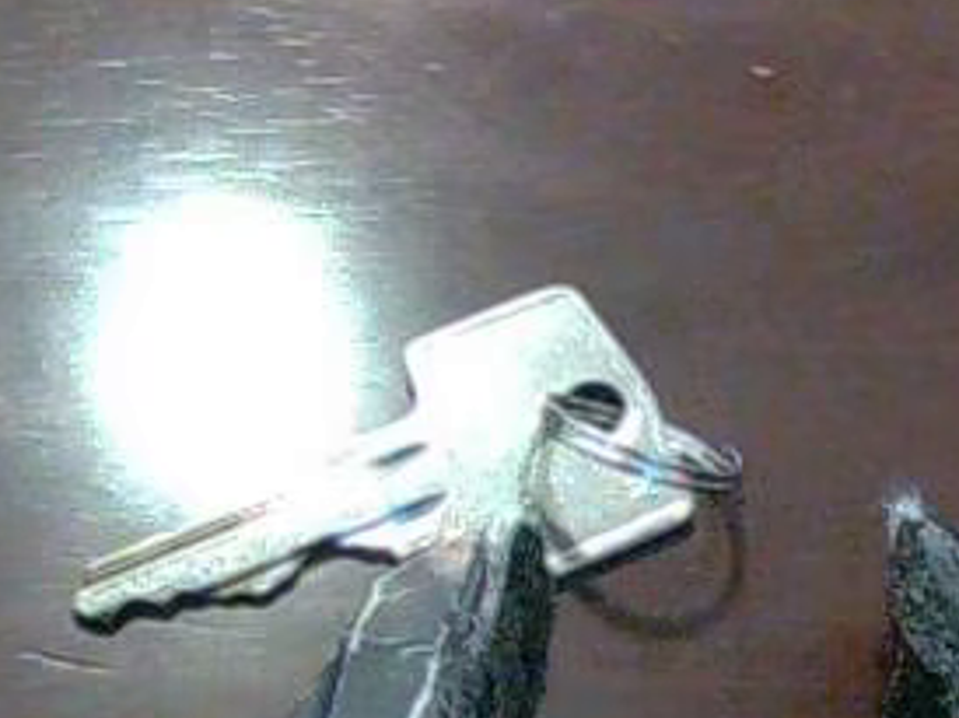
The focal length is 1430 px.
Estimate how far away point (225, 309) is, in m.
0.127
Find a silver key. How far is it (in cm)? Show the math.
Location: (470, 457)
Edges: (81, 616), (652, 394)
Size in the image = sqrt((652 - 81)^2 + (616 - 394)^2) = 613 px
Physical size ≈ 5.1 cm
Distance from the camera = focal length * physical size / size in the image = 1430 * 5.1 / 613 = 11.9 cm
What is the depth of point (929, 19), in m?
0.156
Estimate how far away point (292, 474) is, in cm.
11.8
